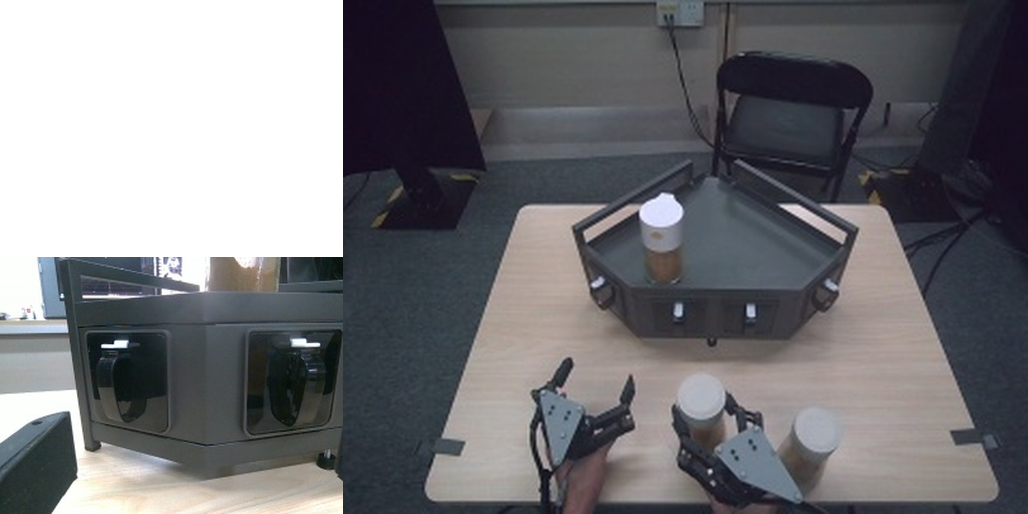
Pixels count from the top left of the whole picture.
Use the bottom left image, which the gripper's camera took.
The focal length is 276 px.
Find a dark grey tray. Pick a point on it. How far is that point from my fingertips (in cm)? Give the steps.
Where the fingertips would meet: at (201, 421), depth ≈ 11.4 cm
Dark grey tray: at (214, 397), depth ≈ 19.8 cm
Forward = object depth − fingertip depth = 19.8 − 11.4 = 8.4 cm
Right of the fingertips ≈ 1.6 cm
Down from the fingertips ≈ -1.2 cm
Straight-line distance = √(forward² + right² + down²) = √(8.4² + 1.6² + (-1.2)²) = 8.6 cm
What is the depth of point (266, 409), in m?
0.212
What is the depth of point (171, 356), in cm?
20.2
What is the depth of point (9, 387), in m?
1.431
